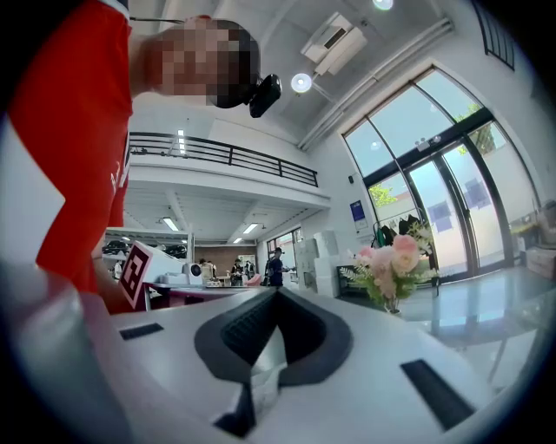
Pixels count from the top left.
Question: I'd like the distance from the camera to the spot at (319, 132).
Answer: Close to 3.562 m.

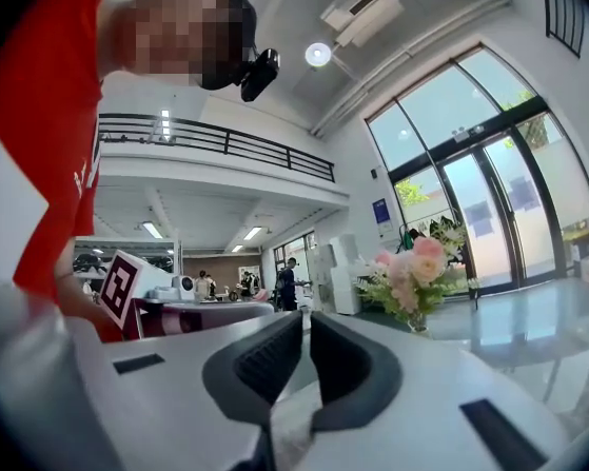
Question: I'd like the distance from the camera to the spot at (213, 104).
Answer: Close to 2.834 m.

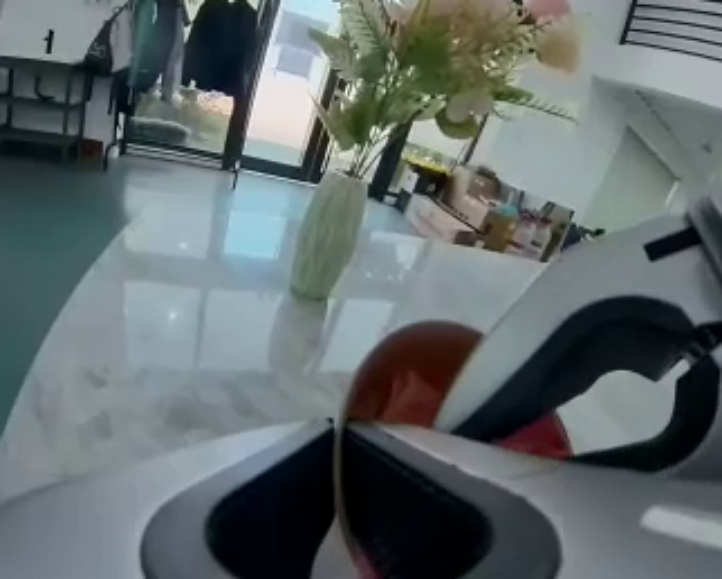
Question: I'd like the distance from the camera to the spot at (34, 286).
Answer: Close to 1.017 m.

